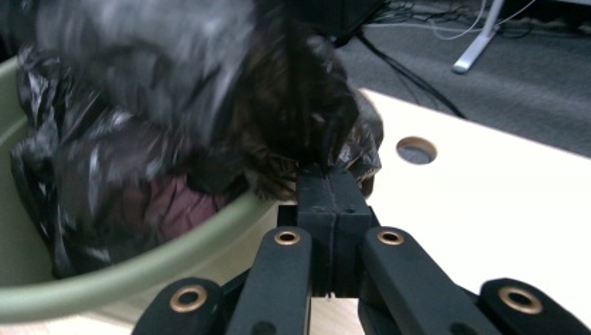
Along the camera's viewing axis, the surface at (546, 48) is 1.60 m out.
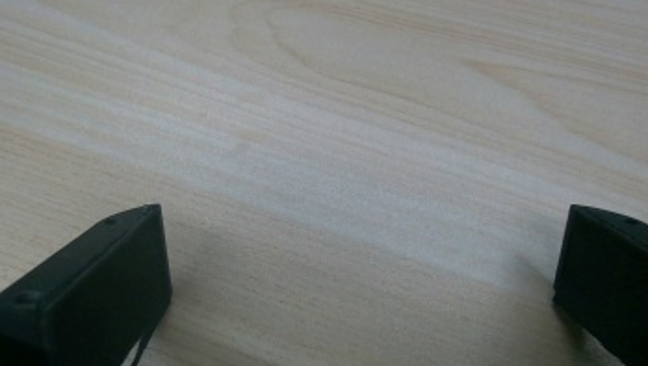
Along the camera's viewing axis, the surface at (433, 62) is 0.13 m out.
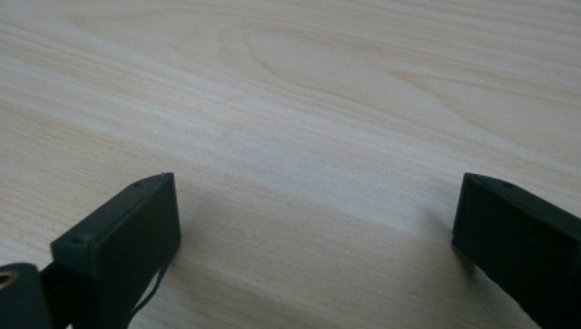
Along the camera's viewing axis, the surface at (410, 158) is 0.11 m out.
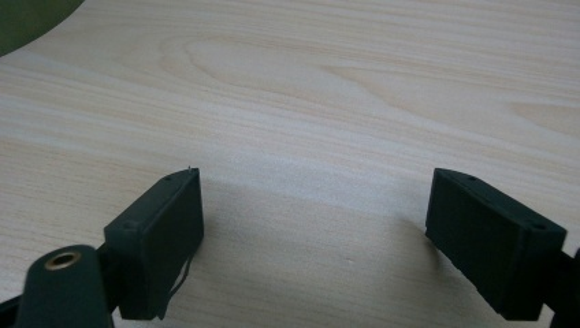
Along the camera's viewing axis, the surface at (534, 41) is 0.16 m out.
